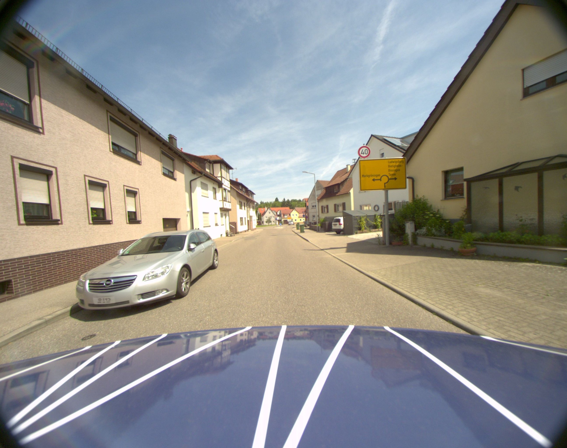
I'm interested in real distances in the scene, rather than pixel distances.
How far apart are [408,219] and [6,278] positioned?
12850 mm

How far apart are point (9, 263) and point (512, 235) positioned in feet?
42.9

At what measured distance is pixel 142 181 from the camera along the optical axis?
31.3 feet

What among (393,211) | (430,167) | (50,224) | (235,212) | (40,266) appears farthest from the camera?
(235,212)

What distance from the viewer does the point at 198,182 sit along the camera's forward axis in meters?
17.9

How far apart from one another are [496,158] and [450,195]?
13.2 feet

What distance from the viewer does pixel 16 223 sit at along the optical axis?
4598mm

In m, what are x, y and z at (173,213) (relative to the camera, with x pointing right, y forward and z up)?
(-7.00, 12.52, 0.78)

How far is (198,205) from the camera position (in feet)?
57.9

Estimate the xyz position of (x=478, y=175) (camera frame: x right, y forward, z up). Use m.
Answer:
(7.50, 7.68, 1.96)

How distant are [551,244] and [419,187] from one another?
529cm

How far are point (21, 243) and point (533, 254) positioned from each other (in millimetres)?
12437

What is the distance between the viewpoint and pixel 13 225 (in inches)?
179

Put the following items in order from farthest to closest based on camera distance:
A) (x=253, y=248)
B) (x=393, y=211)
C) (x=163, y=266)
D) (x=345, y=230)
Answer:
(x=393, y=211) → (x=345, y=230) → (x=253, y=248) → (x=163, y=266)

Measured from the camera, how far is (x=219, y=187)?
23132mm

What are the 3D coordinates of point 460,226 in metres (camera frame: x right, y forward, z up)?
(6.23, 7.06, -0.02)

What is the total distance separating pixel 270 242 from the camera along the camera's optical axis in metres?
16.4

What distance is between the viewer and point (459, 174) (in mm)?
8610

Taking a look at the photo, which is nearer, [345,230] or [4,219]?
[4,219]

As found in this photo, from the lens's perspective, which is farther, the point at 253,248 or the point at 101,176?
the point at 253,248

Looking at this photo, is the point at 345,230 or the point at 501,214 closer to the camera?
the point at 501,214

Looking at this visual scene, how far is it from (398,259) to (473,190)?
352 centimetres

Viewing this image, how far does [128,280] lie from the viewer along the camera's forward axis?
11.7 feet
